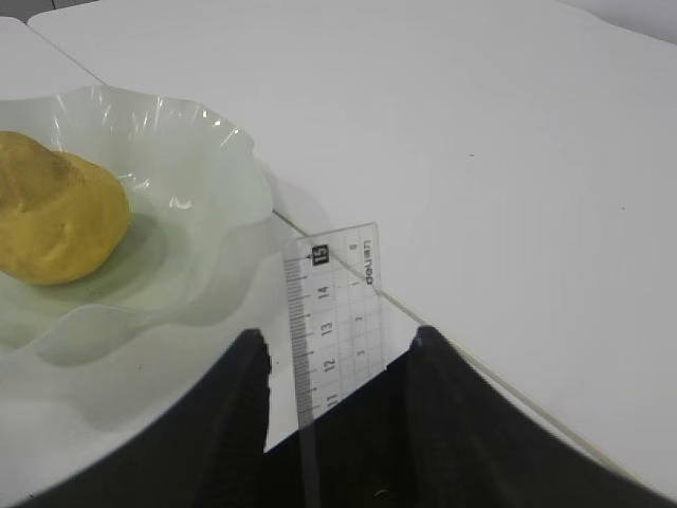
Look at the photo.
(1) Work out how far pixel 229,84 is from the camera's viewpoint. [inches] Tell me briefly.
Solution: Looking through the camera, pixel 229,84 is about 19.9 inches away.
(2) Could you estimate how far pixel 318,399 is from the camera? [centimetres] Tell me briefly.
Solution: Pixel 318,399 sits 13.8 centimetres from the camera.
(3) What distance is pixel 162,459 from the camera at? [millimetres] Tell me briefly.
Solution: From where the picture was taken, pixel 162,459 is about 69 millimetres away.
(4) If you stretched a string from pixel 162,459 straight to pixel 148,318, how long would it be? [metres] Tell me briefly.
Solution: Straight-line distance, pixel 162,459 to pixel 148,318: 0.220 metres.
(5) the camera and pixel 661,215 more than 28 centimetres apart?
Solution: yes
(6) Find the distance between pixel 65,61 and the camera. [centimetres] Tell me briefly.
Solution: From the viewpoint of this photo, pixel 65,61 is 52.6 centimetres away.
